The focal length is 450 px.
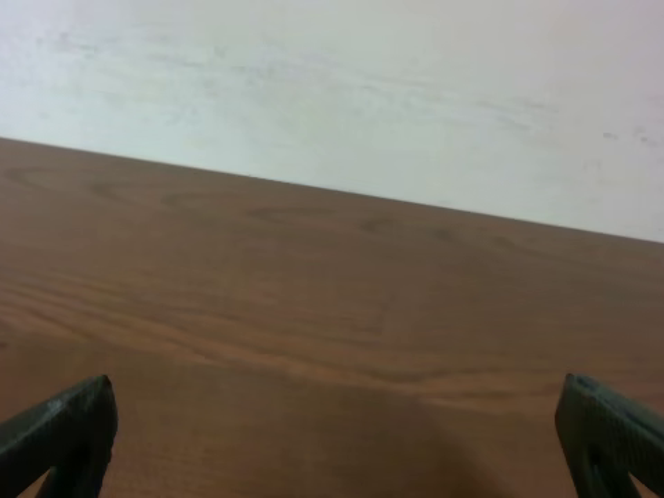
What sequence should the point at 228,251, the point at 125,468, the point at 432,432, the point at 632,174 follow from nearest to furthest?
the point at 125,468 < the point at 432,432 < the point at 228,251 < the point at 632,174

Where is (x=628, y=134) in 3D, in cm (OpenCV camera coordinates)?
(36.7, -14.1, 54.9)

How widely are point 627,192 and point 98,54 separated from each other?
70.5 cm

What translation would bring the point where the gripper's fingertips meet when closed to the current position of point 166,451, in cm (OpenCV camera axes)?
(-9.6, 8.4, 16.6)

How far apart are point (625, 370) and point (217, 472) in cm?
33.3

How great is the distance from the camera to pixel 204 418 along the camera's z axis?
0.283 m

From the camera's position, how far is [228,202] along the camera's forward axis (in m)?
0.546

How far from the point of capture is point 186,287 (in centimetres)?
39.4

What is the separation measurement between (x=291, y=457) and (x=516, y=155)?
0.471 m

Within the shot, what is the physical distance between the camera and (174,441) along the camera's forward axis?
0.875ft

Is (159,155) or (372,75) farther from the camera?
(159,155)

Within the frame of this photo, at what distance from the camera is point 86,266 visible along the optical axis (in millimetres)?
402

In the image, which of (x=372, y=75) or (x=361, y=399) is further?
(x=372, y=75)

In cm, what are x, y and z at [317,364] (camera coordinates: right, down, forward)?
(-1.1, 8.6, 33.5)

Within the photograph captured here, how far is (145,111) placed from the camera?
0.591 m

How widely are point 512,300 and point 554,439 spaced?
0.527ft

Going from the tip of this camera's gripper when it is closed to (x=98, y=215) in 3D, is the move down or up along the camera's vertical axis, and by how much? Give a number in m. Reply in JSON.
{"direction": "up", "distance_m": 0.071}

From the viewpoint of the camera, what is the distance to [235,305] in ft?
1.254

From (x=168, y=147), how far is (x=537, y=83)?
1.575 feet

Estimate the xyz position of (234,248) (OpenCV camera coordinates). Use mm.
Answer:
(-100, -1, 460)

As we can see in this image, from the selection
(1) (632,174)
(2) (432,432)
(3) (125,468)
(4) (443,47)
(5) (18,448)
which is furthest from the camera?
(1) (632,174)

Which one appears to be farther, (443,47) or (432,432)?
(443,47)

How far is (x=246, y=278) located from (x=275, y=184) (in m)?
0.224

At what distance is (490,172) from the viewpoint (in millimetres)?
588

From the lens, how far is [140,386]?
11.74 inches

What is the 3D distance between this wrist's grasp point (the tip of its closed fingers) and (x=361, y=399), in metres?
0.230

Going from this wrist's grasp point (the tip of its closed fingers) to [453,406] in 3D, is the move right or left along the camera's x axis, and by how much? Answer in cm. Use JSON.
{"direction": "right", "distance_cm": 8.5}
